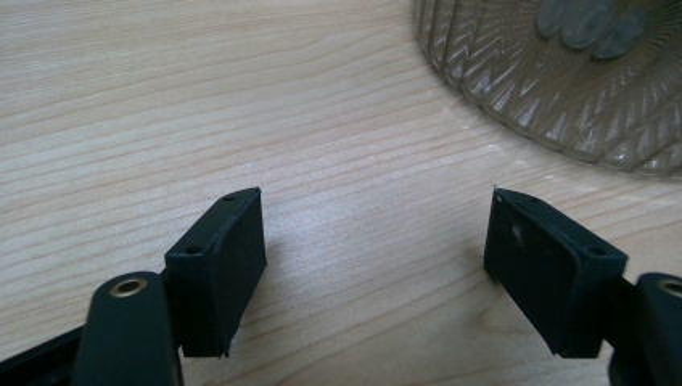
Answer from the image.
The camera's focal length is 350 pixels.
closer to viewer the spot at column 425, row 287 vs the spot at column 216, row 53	spot at column 425, row 287
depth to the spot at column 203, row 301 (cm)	6.5
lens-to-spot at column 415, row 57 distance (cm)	15.0
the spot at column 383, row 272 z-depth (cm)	10.3
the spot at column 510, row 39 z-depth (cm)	13.8
